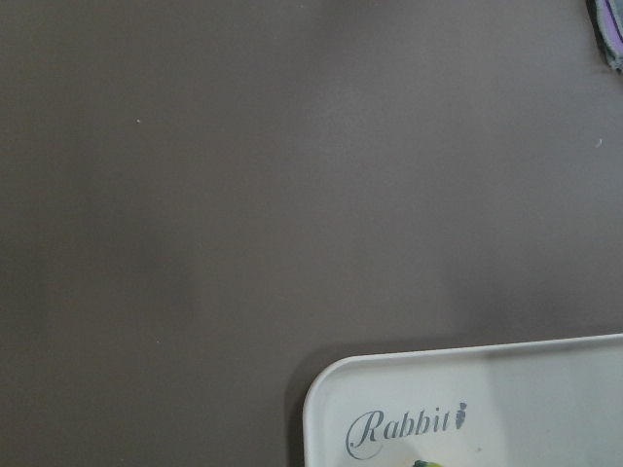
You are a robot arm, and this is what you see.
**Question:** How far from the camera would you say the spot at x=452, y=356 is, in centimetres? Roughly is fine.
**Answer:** 30

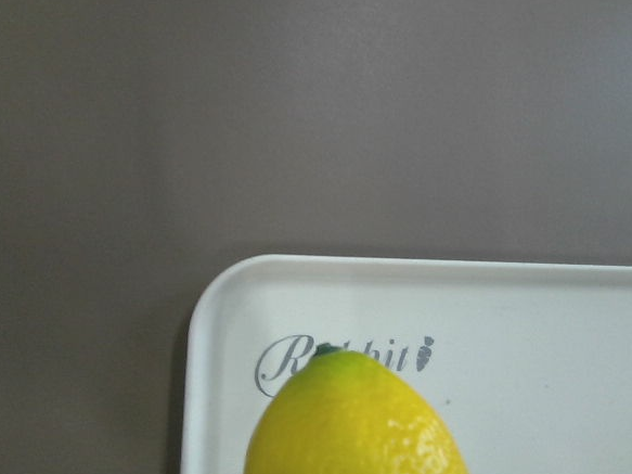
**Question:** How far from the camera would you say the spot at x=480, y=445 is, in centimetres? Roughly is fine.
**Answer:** 25

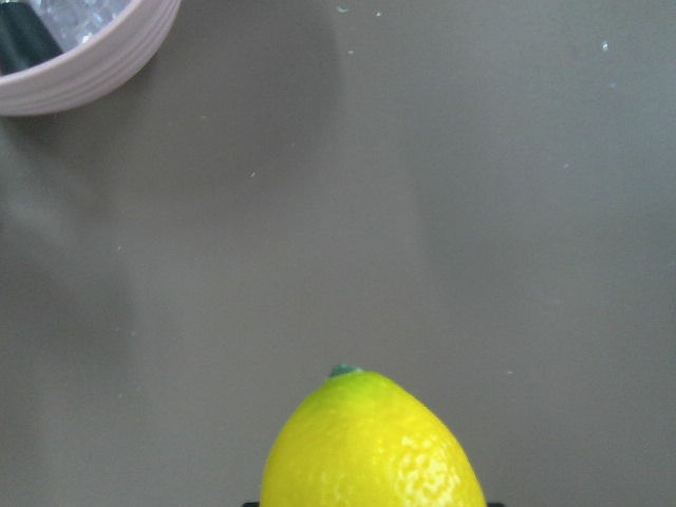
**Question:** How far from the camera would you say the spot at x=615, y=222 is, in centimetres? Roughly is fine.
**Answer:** 31

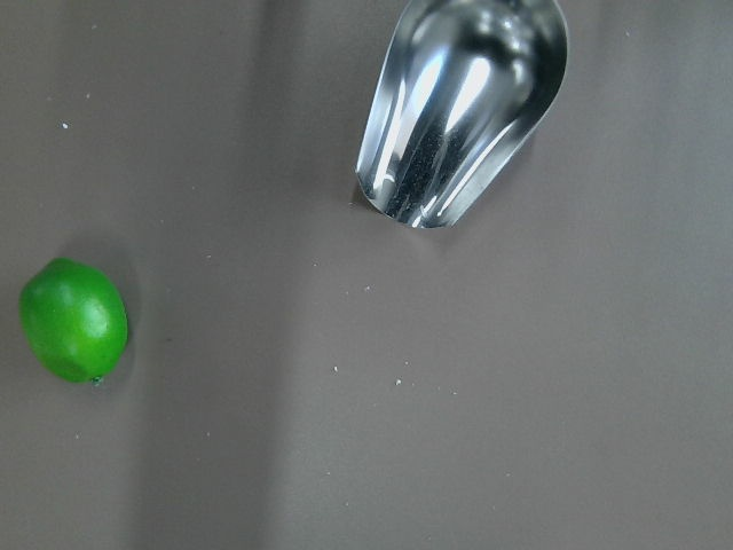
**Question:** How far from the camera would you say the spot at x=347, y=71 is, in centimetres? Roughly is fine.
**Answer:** 33

